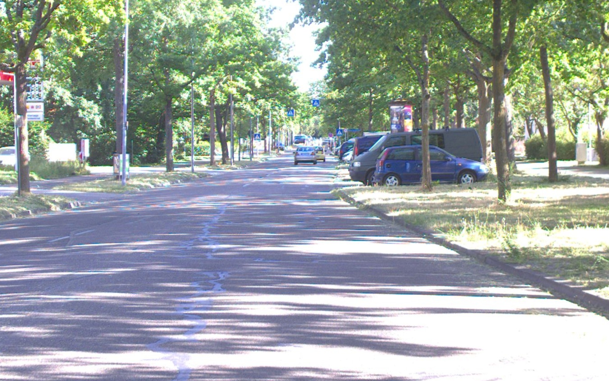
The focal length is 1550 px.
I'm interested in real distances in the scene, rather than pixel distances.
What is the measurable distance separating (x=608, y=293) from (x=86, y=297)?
16.8ft

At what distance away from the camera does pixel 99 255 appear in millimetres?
20758

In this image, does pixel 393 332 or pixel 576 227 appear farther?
pixel 576 227

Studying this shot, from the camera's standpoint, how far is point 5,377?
10.0 meters

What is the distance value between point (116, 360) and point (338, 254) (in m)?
10.6

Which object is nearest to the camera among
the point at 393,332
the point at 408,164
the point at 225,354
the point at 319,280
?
the point at 225,354

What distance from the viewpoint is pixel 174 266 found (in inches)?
749

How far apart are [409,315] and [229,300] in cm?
197

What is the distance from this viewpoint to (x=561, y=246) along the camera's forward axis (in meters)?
21.3

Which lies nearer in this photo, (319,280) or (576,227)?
(319,280)

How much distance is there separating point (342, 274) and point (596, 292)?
370 cm

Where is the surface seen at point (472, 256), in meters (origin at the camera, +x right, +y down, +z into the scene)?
(2.29, 0.89, 21.24)

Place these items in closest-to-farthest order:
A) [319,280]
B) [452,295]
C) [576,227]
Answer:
[452,295]
[319,280]
[576,227]

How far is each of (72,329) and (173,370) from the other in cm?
248

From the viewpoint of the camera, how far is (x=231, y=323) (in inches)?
513

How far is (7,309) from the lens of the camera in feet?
46.6

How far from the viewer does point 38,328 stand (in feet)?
41.5

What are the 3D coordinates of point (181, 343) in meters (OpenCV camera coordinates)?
(-0.94, 1.15, 11.75)

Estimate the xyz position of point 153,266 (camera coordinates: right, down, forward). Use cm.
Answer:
(-184, 92, 1898)

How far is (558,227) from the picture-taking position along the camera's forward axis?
84.0 ft

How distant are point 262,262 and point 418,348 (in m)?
7.91

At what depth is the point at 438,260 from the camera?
20279 mm

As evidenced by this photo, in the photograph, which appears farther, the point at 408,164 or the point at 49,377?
the point at 408,164
